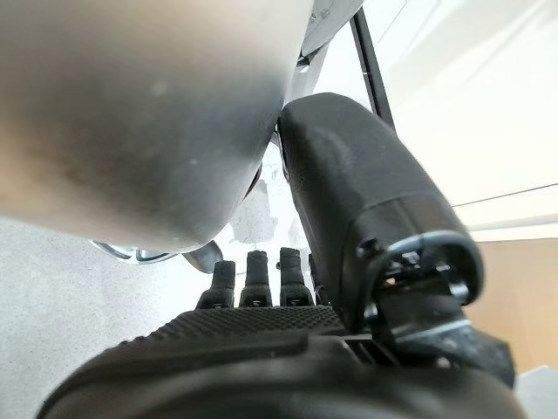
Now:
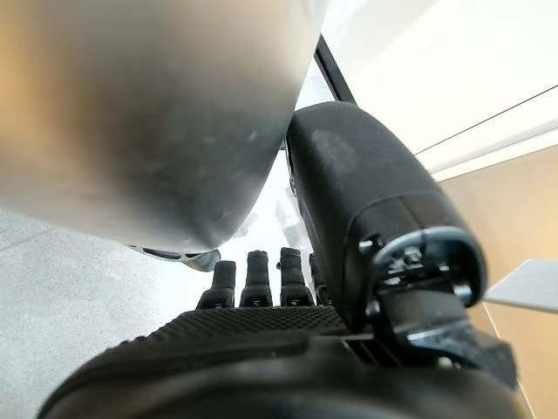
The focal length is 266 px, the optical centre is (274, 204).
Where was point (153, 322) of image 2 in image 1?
[140, 308]
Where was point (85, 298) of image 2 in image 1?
[84, 266]
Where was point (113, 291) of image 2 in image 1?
[112, 266]
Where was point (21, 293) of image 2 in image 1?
[29, 246]
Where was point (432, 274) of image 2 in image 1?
on the gripper
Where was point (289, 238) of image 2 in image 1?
hidden
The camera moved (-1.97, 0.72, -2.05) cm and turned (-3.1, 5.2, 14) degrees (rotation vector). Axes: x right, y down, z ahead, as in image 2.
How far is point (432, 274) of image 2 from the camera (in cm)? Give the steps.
In image 1: it moves with the camera, so can't triangulate
Estimated depth ~ 4.9 cm
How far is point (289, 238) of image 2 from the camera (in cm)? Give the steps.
In image 1: hidden, so can't triangulate
Estimated depth ~ 69.3 cm
